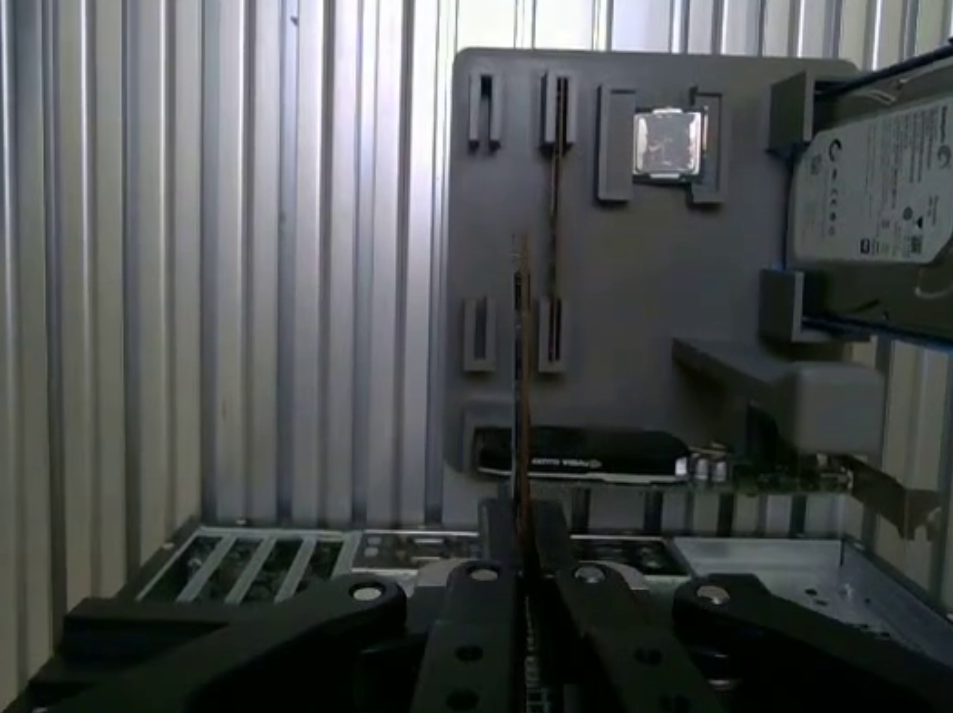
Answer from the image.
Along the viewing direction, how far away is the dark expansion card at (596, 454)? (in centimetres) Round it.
30 centimetres.

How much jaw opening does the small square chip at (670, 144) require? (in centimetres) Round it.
3 centimetres.

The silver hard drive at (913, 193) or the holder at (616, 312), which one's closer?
The silver hard drive.

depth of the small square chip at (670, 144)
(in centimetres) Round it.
35 centimetres.

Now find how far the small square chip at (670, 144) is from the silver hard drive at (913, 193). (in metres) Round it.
0.11 metres.

